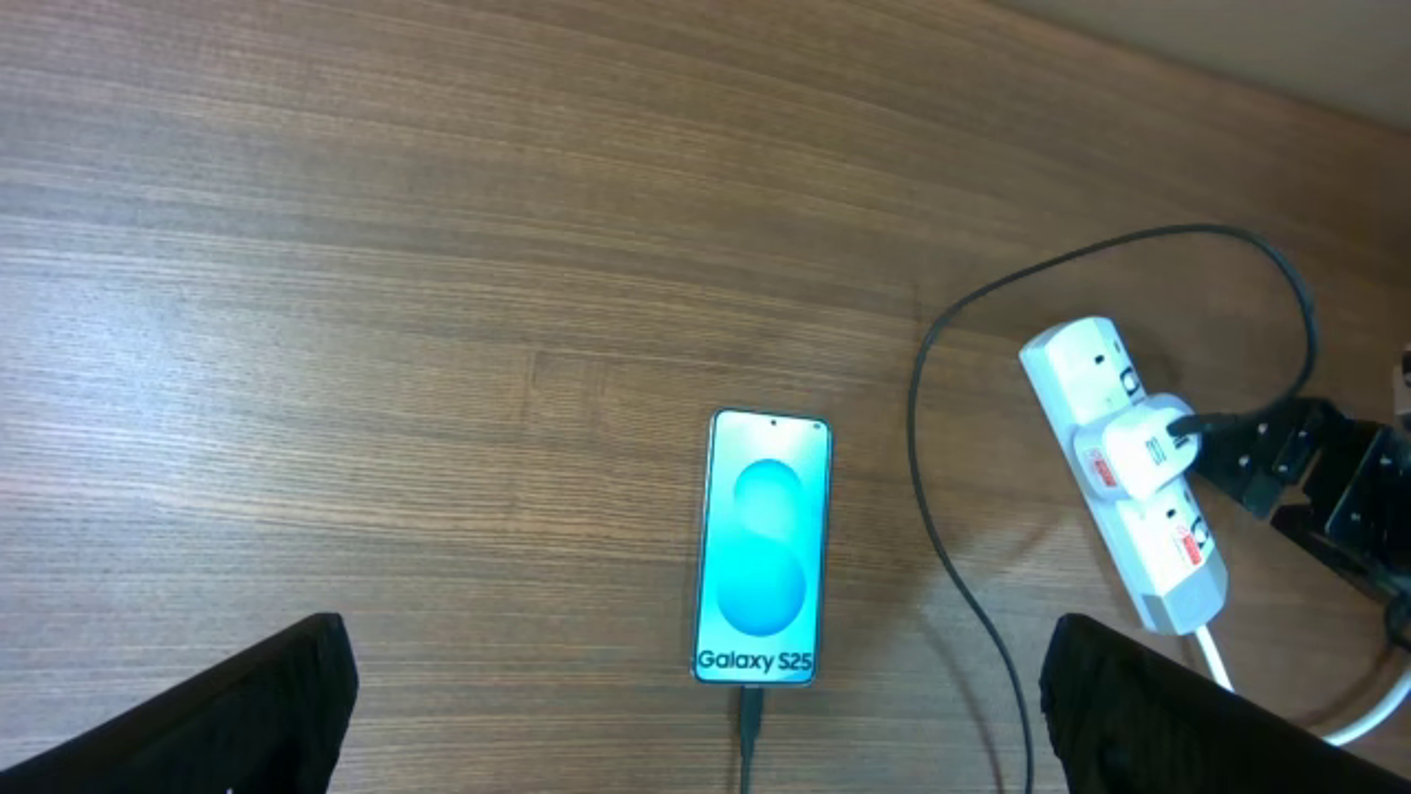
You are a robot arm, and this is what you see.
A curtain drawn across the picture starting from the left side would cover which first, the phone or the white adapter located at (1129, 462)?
The phone
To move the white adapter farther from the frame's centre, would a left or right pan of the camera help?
Left
